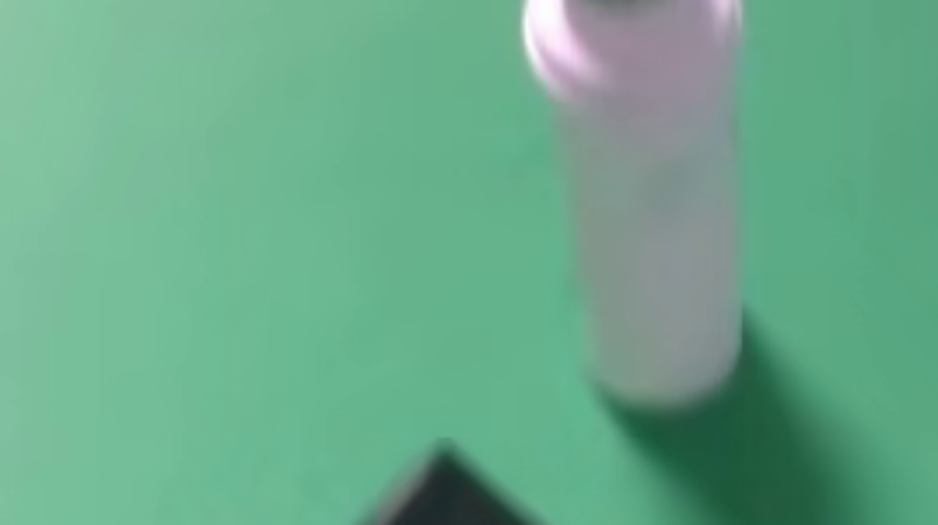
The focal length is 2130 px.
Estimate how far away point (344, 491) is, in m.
0.467
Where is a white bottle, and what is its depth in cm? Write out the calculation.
Pixel: (638, 152)
Endpoints: (555, 121), (737, 119)
Span in the image = √((737 − 555)² + (121 − 119)²) = 182 px
Actual span ≈ 3.4 cm
Depth = focal length × actual span / span in the image = 2130 × 3.4 / 182 = 39.8 cm
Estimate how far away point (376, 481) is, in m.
0.468
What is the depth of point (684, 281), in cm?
43.5
